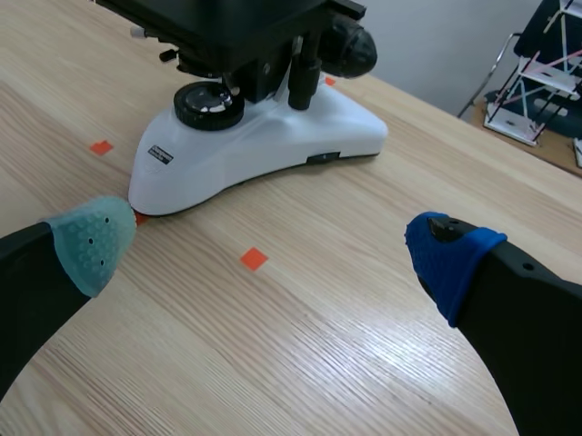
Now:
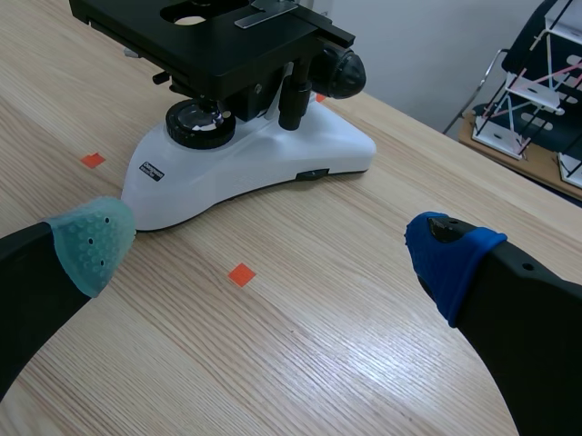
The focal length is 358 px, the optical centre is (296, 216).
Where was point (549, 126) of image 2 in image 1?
[564, 112]
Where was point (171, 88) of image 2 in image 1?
[178, 68]
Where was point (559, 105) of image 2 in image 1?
[575, 89]
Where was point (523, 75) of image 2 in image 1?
[536, 59]
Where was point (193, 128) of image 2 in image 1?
[201, 109]
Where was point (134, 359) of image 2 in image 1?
[146, 343]
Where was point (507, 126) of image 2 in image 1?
[521, 112]
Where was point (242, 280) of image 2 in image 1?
[254, 264]
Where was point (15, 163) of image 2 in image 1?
[25, 151]
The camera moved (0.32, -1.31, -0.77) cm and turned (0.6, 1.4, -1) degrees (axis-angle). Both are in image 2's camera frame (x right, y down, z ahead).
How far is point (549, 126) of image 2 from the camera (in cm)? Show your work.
In image 1: (564, 112)
Lens distortion: small
Without the rotation = (564, 112) rotated by (-0.6, -1.4, 1) degrees = (552, 122)
Shift in y = 122 − 126 = -4 px, too small to triangulate
Depth by eye ≈ 117.7 cm
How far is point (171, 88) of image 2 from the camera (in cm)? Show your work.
In image 1: (178, 68)
Lens distortion: small
Without the rotation = (178, 68) rotated by (-0.6, -1.4, 1) degrees = (171, 69)
Shift in y = 69 − 88 = -19 px
Pixels from centre = 69 − 216 = -147 px
Depth = (focal length × move down − pixels from centre × move ahead) / shift = (358 × (-1.31) − (-147) × (-0.77)) / (-19) = (-468.98 − 113.19) / (-19) = -582.17 / (-19) = 30.6 cm
